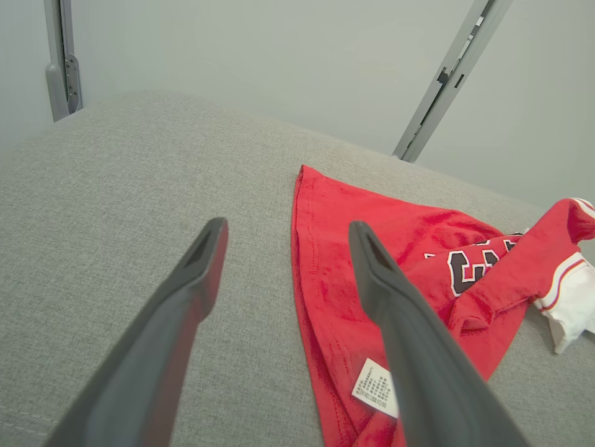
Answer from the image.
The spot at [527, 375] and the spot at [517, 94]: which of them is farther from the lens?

the spot at [517, 94]

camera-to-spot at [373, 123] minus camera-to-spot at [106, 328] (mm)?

roughly 687 mm

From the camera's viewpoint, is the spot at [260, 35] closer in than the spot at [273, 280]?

nope

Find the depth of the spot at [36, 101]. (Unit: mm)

roughly 663 mm

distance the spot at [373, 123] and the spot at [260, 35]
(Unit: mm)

roughly 390 mm

